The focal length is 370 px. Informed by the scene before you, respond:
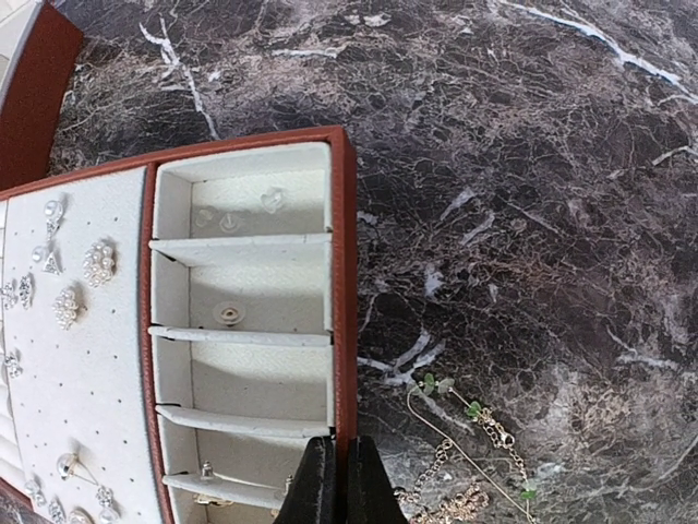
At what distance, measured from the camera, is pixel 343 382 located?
8.7cm

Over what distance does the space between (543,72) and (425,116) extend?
0.084 m

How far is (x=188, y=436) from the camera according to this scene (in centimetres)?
9.9

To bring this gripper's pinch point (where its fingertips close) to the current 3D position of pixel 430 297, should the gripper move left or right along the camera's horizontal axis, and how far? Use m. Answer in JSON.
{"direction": "right", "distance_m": 0.043}

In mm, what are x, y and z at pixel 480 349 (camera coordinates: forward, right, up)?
(168, 68, -42)

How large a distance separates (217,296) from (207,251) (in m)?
0.017

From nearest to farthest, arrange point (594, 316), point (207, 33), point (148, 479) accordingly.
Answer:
point (148, 479), point (594, 316), point (207, 33)

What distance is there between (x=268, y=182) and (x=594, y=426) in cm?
19.6

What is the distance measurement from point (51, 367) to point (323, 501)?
107mm

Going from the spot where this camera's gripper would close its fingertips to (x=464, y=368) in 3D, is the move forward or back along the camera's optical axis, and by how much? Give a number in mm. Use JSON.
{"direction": "forward", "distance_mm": 75}

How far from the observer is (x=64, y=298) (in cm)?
10.1

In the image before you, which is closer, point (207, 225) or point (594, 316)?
point (207, 225)

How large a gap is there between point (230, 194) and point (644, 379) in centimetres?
22.0

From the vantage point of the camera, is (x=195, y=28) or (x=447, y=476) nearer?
(x=447, y=476)

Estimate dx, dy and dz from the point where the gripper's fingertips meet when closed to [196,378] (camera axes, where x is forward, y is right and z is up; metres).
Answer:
(0.011, -0.044, 0.017)

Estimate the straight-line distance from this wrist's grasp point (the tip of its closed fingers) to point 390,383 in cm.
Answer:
8.3

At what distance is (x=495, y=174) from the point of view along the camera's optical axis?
7.01 inches

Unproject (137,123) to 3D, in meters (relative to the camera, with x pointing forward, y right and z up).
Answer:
(0.217, -0.136, 0.094)

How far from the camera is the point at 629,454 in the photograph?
5.72 inches

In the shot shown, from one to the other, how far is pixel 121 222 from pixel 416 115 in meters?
0.155

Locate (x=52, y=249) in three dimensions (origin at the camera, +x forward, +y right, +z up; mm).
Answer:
(105, -100, 5)

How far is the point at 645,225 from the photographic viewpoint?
0.161 meters

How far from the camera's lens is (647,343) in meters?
0.153

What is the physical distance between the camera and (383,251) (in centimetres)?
18.1

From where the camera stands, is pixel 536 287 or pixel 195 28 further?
pixel 195 28

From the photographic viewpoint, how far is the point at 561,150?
17.4cm

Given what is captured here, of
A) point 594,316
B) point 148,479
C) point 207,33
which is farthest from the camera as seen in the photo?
point 207,33
